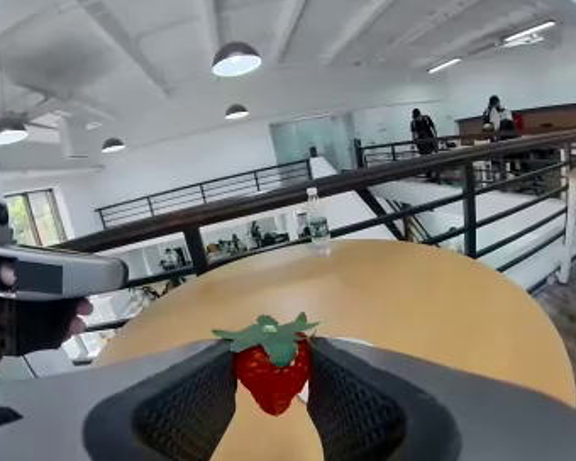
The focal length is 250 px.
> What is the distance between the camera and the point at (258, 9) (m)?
3.32
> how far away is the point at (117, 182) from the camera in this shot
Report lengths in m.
5.48
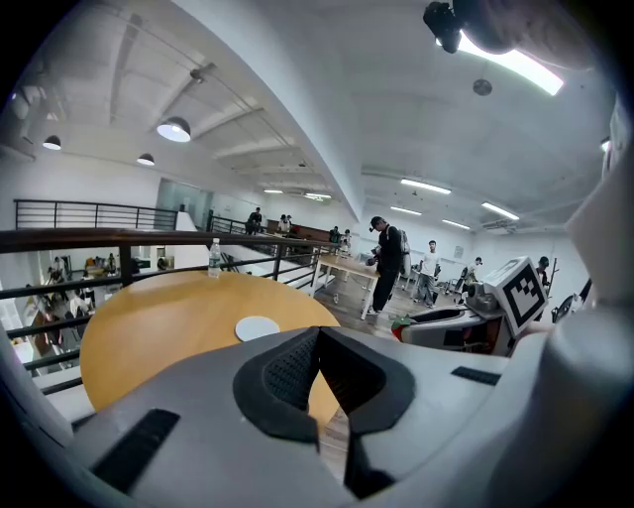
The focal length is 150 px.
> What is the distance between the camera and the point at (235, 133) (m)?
3.40
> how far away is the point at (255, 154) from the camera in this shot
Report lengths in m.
4.43
